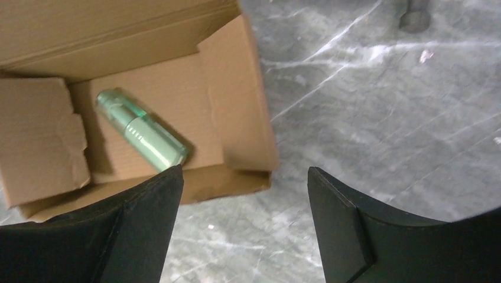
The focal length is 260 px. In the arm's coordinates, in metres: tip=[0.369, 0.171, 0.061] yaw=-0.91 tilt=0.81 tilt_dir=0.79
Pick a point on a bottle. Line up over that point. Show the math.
Bottle: pixel (159, 147)
Spot straight below the gripper: (248, 168)
Offset right in the image ≈ -0.072 m
Offset up in the image ≈ 0.012 m
Image right, in the arm's axes = (cos(yaw), sin(yaw)) = (cos(-0.91), sin(-0.91)) = (0.614, -0.790)
Image up, in the arm's axes = (-sin(yaw), cos(yaw)) = (0.790, 0.614)
Move = offset right × image right + offset up × image up = -0.072 × (0.614, -0.790) + 0.012 × (0.790, 0.614) = (-0.035, 0.064) m
New position = tip + move = (0.369, 0.171) + (-0.035, 0.064) = (0.334, 0.235) m
Length of the move = √((-0.035)² + 0.064²) = 0.073 m
Lined up already (within 0.02 m)? 0.073 ≥ 0.02, so no
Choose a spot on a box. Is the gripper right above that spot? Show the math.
Box: pixel (166, 49)
Spot straight below the gripper: (248, 168)
Offset right in the image ≈ -0.062 m
Offset up in the image ≈ 0.081 m
Image right, in the arm's axes = (cos(yaw), sin(yaw)) = (cos(-0.91), sin(-0.91)) = (0.614, -0.790)
Image up, in the arm's axes = (-sin(yaw), cos(yaw)) = (0.790, 0.614)
Move = offset right × image right + offset up × image up = -0.062 × (0.614, -0.790) + 0.081 × (0.790, 0.614) = (0.026, 0.099) m
New position = tip + move = (0.369, 0.171) + (0.026, 0.099) = (0.395, 0.270) m
Length of the move = √(0.026² + 0.099²) = 0.102 m
Lined up (within 0.02 m)? 0.102 ≥ 0.02, so no
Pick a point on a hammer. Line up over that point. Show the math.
Hammer: pixel (416, 17)
Spot straight below the gripper: (248, 168)
Offset right in the image ≈ 0.104 m
Offset up in the image ≈ 0.095 m
Image right, in the arm's axes = (cos(yaw), sin(yaw)) = (cos(-0.91), sin(-0.91)) = (0.614, -0.790)
Image up, in the arm's axes = (-sin(yaw), cos(yaw)) = (0.790, 0.614)
Move = offset right × image right + offset up × image up = 0.104 × (0.614, -0.790) + 0.095 × (0.790, 0.614) = (0.139, -0.024) m
New position = tip + move = (0.369, 0.171) + (0.139, -0.024) = (0.508, 0.147) m
Length of the move = √(0.139² + (-0.024)²) = 0.141 m
Lined up already (within 0.02 m)? 0.141 ≥ 0.02, so no
